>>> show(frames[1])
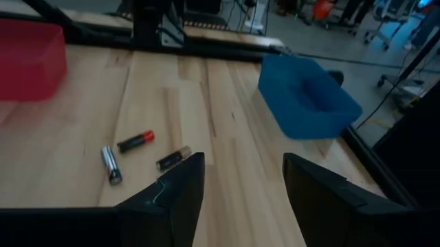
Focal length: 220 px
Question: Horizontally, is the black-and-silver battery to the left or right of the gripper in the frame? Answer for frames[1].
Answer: left

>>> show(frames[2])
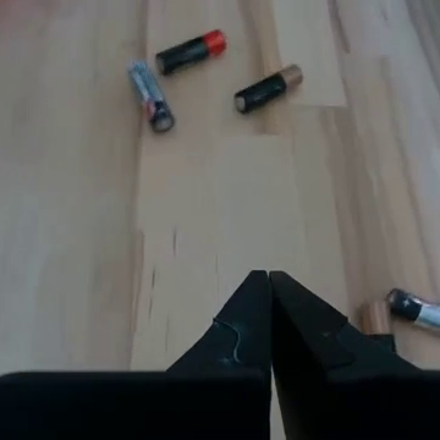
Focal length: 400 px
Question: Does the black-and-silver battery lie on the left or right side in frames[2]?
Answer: right

